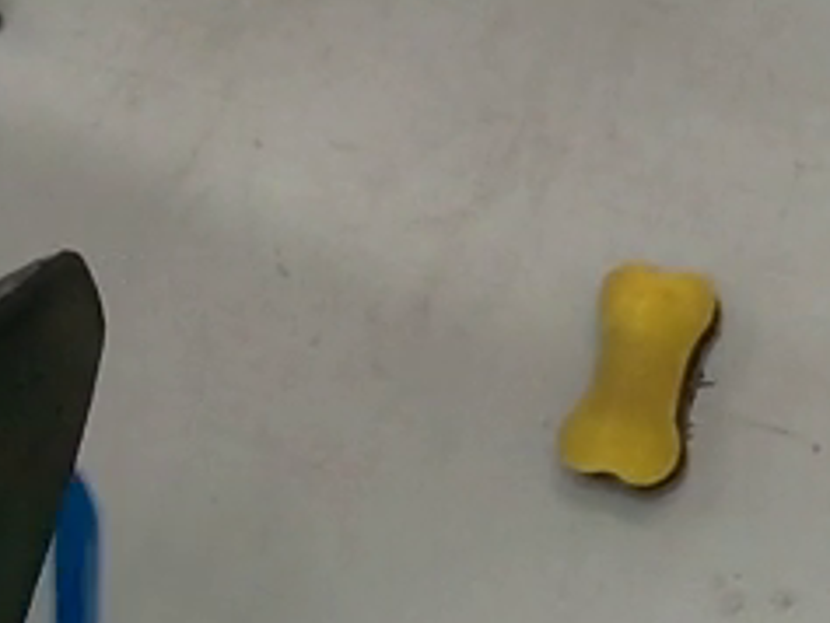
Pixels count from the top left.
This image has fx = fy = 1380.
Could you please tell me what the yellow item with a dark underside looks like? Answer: A small bone-shaped object
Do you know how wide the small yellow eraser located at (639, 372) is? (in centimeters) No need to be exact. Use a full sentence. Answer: To fit around the small yellow eraser located at (639, 372), the fingers should spread 3 cm.
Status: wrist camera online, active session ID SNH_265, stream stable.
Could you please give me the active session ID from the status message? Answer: SNH_265
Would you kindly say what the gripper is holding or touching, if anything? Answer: The gripper doesn't appear to be holding anything in view.
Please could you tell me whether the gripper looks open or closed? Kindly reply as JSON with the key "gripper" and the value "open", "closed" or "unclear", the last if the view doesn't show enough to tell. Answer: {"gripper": "unclear"}
